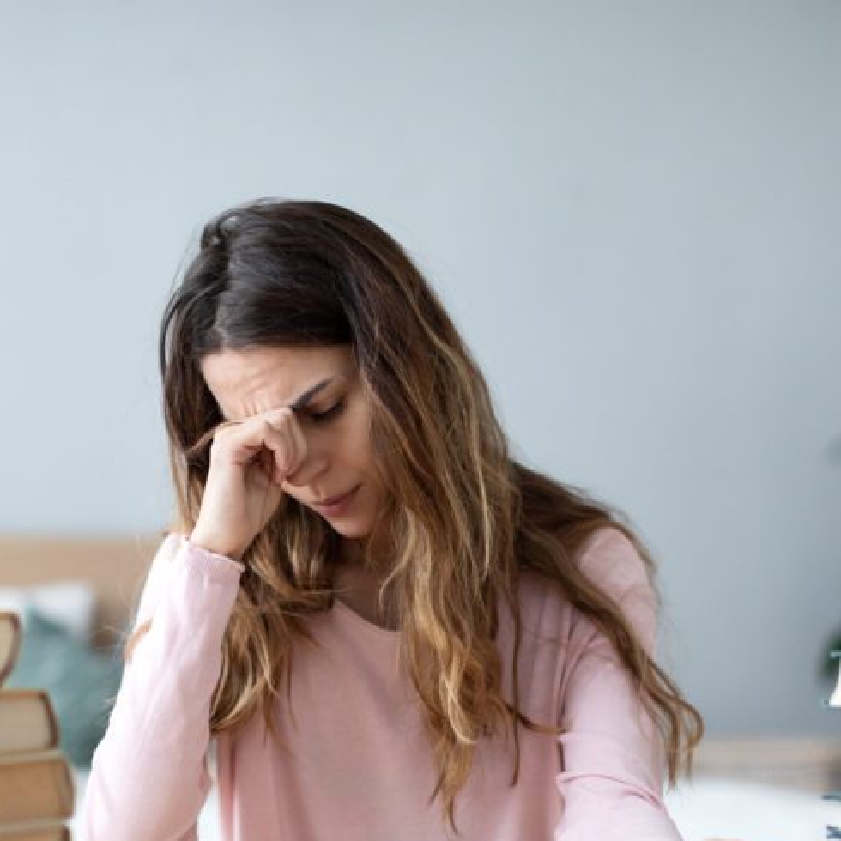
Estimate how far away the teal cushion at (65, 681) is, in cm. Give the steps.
Opposite edges: (115, 648), (77, 769)
Actual span ≈ 23.6 cm
Span in pixels = √((115 − 77)² + (769 − 648)²) = 127 px
Focal length ≈ 1780 px
Depth = focal length × actual span / span in pixels = 1780 × 23.6 / 127 = 330.8 cm
